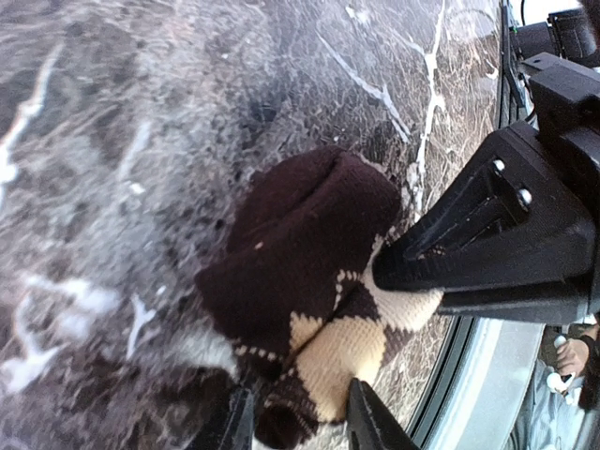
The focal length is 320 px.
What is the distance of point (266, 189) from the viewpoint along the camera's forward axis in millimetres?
101

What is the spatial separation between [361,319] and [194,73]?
9.2 cm

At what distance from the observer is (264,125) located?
0.10m

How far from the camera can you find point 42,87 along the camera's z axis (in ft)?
0.20

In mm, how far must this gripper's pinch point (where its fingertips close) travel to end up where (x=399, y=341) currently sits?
38

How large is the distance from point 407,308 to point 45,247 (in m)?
0.11

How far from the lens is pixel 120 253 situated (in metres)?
0.08

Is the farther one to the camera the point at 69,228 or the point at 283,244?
the point at 283,244

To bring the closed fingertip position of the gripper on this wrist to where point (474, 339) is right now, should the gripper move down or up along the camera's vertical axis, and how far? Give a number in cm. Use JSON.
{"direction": "down", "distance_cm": 4.2}

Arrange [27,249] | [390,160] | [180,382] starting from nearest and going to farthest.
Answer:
[27,249]
[180,382]
[390,160]

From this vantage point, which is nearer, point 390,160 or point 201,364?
point 201,364

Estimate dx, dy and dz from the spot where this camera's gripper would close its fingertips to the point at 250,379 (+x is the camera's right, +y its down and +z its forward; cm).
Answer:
(-1.6, 0.1, 1.1)

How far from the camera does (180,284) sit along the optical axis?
0.286 ft

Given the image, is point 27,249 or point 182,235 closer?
point 27,249

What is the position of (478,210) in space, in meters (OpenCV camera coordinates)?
(0.073, -0.006, 0.112)

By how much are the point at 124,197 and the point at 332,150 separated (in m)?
0.07

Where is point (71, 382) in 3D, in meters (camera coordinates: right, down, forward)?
(-0.060, 0.043, 0.066)

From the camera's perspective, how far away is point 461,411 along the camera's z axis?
22.0cm

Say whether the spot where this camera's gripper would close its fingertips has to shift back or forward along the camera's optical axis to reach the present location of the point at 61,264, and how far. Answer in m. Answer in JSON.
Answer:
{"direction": "back", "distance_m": 0.024}

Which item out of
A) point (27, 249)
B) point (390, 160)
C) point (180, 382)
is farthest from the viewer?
point (390, 160)

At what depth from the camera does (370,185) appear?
10.4 cm

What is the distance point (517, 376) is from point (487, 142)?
1.487ft

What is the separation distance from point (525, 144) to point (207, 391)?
139 mm

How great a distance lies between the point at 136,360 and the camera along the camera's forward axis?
7.8 centimetres

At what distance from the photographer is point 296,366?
9.2cm

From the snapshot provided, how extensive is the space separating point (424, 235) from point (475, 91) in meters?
0.19

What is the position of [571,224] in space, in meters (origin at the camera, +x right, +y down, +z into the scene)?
(0.076, 0.000, 0.065)
